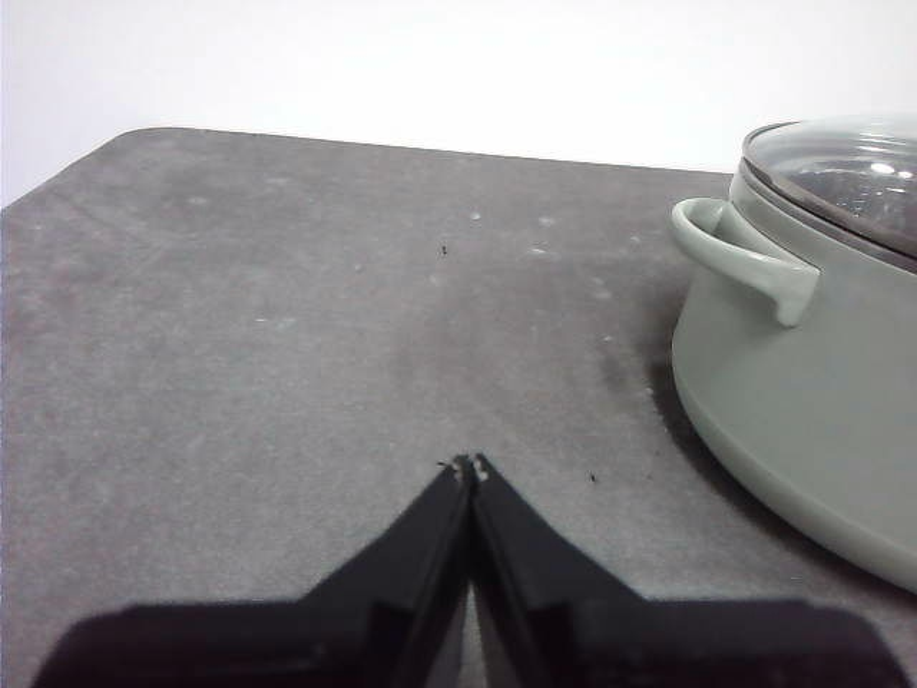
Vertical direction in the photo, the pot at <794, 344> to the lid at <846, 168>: up.
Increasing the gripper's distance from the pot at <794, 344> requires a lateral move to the left.
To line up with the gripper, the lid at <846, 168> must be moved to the left in this image.
